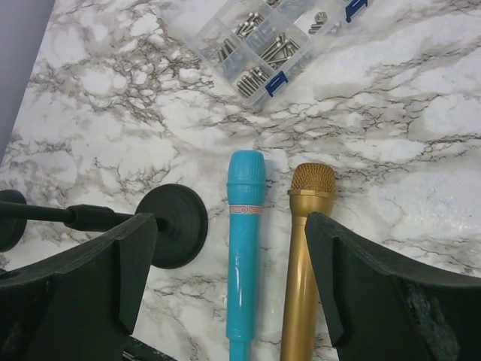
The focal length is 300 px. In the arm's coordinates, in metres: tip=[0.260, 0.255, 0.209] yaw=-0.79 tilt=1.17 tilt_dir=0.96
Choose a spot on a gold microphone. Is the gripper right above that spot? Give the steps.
Gold microphone: pixel (313, 186)
Going straight down, the gripper lands at: (299, 240)
Error right in the picture ~ 0.020 m
Error up in the picture ~ 0.050 m
Picture right, in the arm's axes = (cos(yaw), sin(yaw)) = (cos(-0.79), sin(-0.79)) = (0.704, -0.710)
Picture up, in the arm's axes = (-sin(yaw), cos(yaw)) = (0.710, 0.704)
Move = error right * picture right + error up * picture up = 0.020 * (0.704, -0.710) + 0.050 * (0.710, 0.704) = (0.050, 0.021) m
New position = tip + move = (0.260, 0.255) + (0.050, 0.021) = (0.310, 0.276) m
Distance to move = sqrt(0.050**2 + 0.021**2) = 0.054 m
Lined up (within 0.02 m)? 0.054 >= 0.02, so no
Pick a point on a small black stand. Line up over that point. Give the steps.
Small black stand: pixel (177, 208)
Going straight down, the gripper lands at: (299, 240)
Error right in the picture ~ -0.154 m
Error up in the picture ~ 0.044 m
Picture right, in the arm's axes = (cos(yaw), sin(yaw)) = (cos(-0.79), sin(-0.79)) = (0.704, -0.710)
Picture up, in the arm's axes = (-sin(yaw), cos(yaw)) = (0.710, 0.704)
Move = error right * picture right + error up * picture up = -0.154 * (0.704, -0.710) + 0.044 * (0.710, 0.704) = (-0.077, 0.140) m
New position = tip + move = (0.260, 0.255) + (-0.077, 0.140) = (0.183, 0.395) m
Distance to move = sqrt((-0.077)**2 + 0.140**2) = 0.160 m
Lined up already (within 0.02 m)? 0.160 >= 0.02, so no
